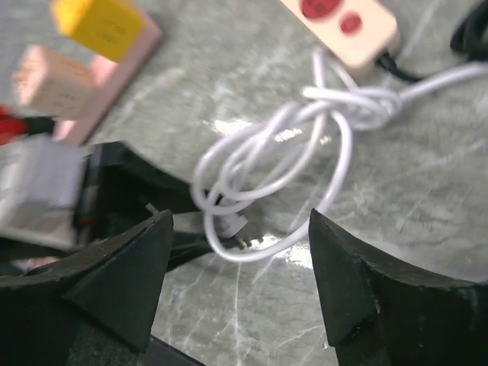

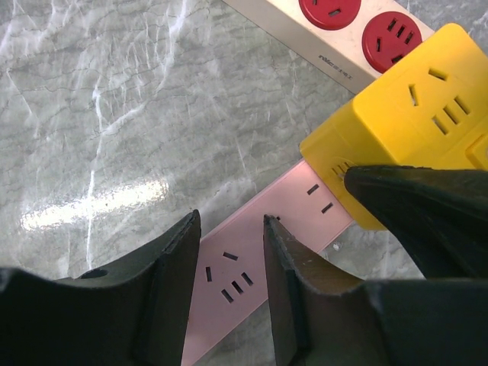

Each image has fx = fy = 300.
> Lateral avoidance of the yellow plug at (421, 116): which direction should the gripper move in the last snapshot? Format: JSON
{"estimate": "left"}
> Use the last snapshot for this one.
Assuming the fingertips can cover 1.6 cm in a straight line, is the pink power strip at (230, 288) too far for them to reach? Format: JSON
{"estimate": true}
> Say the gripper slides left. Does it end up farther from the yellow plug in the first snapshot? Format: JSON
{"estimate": false}
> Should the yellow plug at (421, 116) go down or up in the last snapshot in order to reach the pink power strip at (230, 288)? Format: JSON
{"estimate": "down"}
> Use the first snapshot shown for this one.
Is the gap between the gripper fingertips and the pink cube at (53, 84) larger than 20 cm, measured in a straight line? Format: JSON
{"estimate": true}
